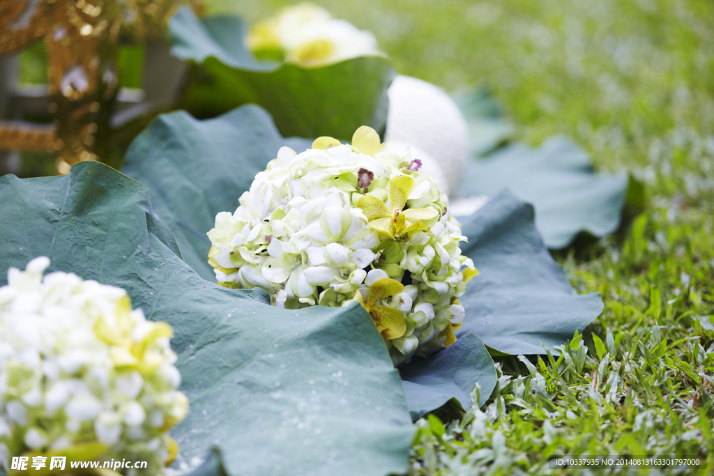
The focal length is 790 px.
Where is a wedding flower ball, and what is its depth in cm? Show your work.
Position in the image: (349, 240)
Edge pixels: (240, 201), (467, 280)
Size in the image = √((467 − 240)² + (280 − 201)²) = 240 px
Physical size ≈ 16.7 cm
Depth = focal length × physical size ÷ size in the image = 790 × 16.7 ÷ 240 = 55.0 cm
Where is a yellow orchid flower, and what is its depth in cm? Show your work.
Position in the image: (397, 212)
Edge pixels: (357, 205), (438, 213)
Size in the image = √((438 − 357)² + (213 − 205)²) = 81 px
Physical size ≈ 5.6 cm
Depth = focal length × physical size ÷ size in the image = 790 × 5.6 ÷ 81 = 54.6 cm
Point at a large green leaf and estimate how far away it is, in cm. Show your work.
Position in the image: (217, 182)
Edge pixels: (152, 125), (486, 394)
Size in the image = √((486 − 152)² + (394 − 125)²) = 429 px
Physical size ≈ 37.2 cm
Depth = focal length × physical size ÷ size in the image = 790 × 37.2 ÷ 429 = 68.5 cm
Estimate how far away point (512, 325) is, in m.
0.643
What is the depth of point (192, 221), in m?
0.662
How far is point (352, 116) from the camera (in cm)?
84.4
